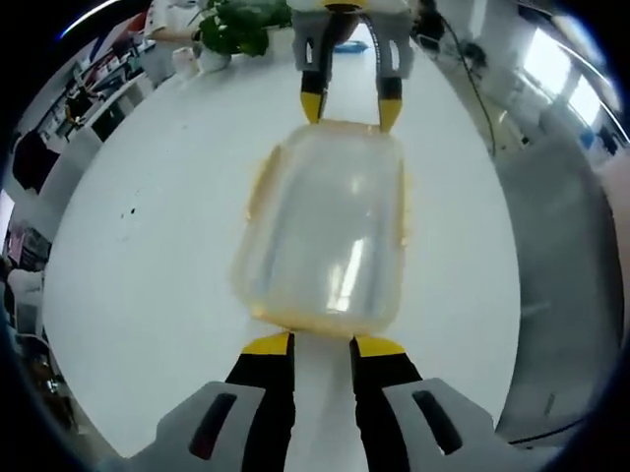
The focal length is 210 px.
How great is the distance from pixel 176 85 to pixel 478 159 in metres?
0.968

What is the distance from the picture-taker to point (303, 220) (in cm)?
21.8

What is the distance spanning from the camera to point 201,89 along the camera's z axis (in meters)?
0.409

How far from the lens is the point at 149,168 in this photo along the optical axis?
0.278 metres

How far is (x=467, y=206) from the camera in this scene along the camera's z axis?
22.1 cm

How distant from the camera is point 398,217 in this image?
0.217 meters

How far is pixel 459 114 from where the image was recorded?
31.9 centimetres

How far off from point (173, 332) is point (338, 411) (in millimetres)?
186

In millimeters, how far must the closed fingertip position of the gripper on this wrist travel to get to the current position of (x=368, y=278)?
80

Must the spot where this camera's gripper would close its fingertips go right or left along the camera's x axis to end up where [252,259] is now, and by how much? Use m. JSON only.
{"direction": "left", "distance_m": 0.066}

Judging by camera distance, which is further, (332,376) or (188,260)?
(188,260)

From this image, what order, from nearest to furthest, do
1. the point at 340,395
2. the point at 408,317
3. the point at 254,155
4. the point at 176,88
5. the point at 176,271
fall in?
the point at 340,395, the point at 408,317, the point at 176,271, the point at 254,155, the point at 176,88

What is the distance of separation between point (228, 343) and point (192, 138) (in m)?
0.346

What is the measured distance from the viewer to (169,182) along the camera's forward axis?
0.838ft

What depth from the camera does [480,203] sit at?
224mm

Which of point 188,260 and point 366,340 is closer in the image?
point 366,340

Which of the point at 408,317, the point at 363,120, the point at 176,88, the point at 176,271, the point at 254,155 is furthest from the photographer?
the point at 176,88

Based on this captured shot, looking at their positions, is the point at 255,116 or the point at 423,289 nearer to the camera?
the point at 423,289

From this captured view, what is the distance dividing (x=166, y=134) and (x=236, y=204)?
0.315m

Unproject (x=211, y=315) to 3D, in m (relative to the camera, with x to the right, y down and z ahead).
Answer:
(-0.110, 0.079, 0.178)

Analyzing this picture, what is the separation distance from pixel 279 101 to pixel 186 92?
15.41 inches

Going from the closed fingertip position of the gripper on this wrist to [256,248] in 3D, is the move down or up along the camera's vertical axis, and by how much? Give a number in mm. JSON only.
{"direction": "up", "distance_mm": 38}

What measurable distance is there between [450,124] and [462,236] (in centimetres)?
24.6

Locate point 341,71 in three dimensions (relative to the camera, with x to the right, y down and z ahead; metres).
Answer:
(0.048, -0.404, 0.392)

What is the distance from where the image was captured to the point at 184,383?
14.4 cm

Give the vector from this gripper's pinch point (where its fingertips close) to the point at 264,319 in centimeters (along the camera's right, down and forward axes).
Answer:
(-4.9, 2.5, 5.0)

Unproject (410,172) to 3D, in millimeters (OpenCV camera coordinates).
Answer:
(116, -82, 244)
